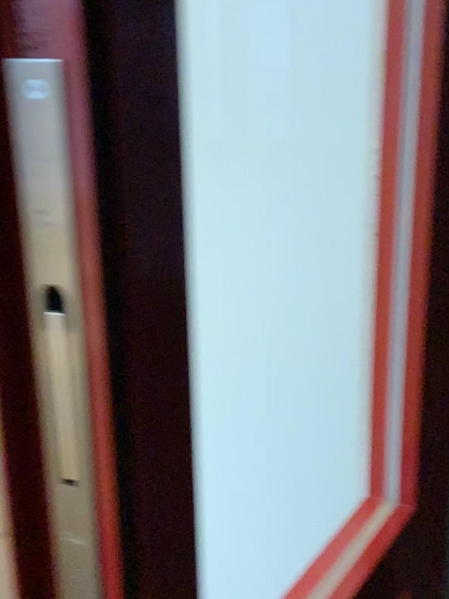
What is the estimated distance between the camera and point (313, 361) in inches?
50.5

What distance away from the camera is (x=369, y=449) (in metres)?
0.92

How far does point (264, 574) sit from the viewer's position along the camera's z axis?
1361 millimetres

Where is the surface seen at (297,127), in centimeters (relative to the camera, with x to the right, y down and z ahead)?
(10, -24, 118)

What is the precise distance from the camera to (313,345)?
4.20 feet

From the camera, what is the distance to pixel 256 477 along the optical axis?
132cm

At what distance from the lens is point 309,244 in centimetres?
124

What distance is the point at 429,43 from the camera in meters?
0.80

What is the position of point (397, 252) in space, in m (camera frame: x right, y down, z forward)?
(0.18, -0.05, 0.88)

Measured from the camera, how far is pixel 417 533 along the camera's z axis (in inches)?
37.0

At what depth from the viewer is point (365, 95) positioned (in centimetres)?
114
